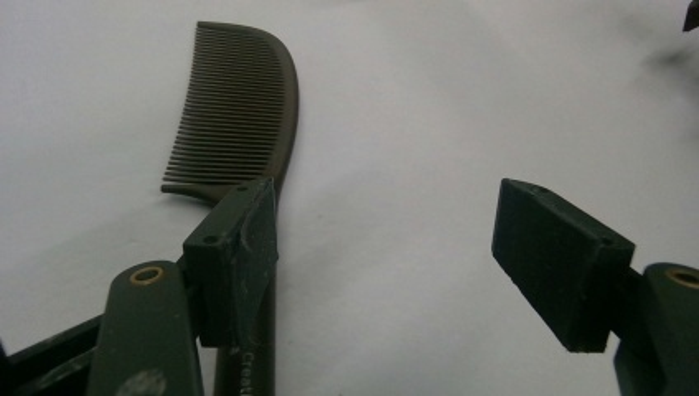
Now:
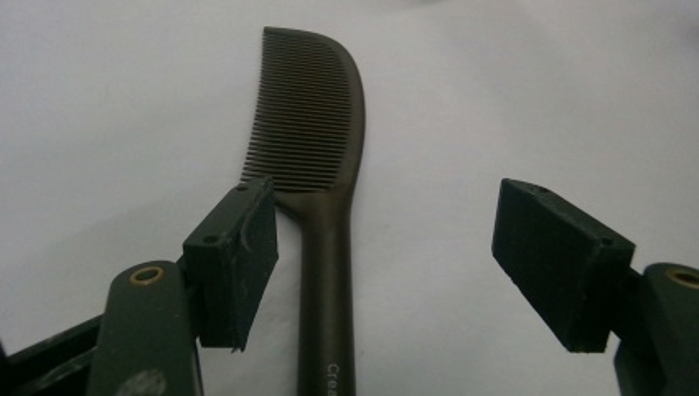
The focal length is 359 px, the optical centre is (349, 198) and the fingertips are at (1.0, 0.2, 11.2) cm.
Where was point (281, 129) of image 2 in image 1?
[210, 123]
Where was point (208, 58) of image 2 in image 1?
[136, 53]
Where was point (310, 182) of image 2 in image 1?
[237, 175]
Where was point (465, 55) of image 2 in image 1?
[407, 48]
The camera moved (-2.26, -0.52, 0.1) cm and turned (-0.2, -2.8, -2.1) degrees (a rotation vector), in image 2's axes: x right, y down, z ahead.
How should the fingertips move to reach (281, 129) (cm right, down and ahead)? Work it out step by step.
Match in image 1: (210, 123)
Lens distortion: small
Corrected for the turn = (210, 123) rotated by (0.2, 2.8, 2.1) degrees = (233, 118)
Parallax in x = 233 - 281 = -48 px
Pixels from centre = 233 - 349 = -116 px
Depth = (focal length · move right - pixels from centre · move ahead) / parallax = (359 · (-2.26) - (-116) · 0.1) / (-48) = (-811.34 - (-11.6)) / (-48) = -799.74 / (-48) = 16.7 cm
Right of the camera = (x - centre x) · depth / focal length = (281 - 349) · 16.7 / 359 = -3.2 cm
Down from the camera = (y - centre y) · depth / focal length = (129 - 198) · 16.7 / 359 = -3.2 cm
Offset = (right, down, depth) - fingertips = (-3.2, -3.2, 16.7) - (1.0, 0.2, 11.2) = (-4.2, -3.4, 5.5) cm
Is that point where the fingertips would close? no
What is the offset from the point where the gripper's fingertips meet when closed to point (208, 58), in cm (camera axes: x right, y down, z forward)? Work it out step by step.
Match in image 1: (136, 53)
Lens distortion: small
Corrected for the turn = (136, 53) rotated by (0.2, 2.8, 2.1) degrees = (164, 48)
Parallax in x = 164 - 208 = -44 px
Pixels from centre = 164 - 349 = -185 px
Depth = (focal length · move right - pixels from centre · move ahead) / parallax = (359 · (-2.26) - (-185) · 0.1) / (-44) = (-811.34 - (-18.5)) / (-44) = -792.84 / (-44) = 18.0 cm
Right of the camera = (x - centre x) · depth / focal length = (208 - 349) · 18.0 / 359 = -7.1 cm
Down from the camera = (y - centre y) · depth / focal length = (58 - 198) · 18.0 / 359 = -7.0 cm
Offset = (right, down, depth) - fingertips = (-7.1, -7.0, 18.0) - (1.0, 0.2, 11.2) = (-8.1, -7.2, 6.8) cm
Is that point where the fingertips would close? no
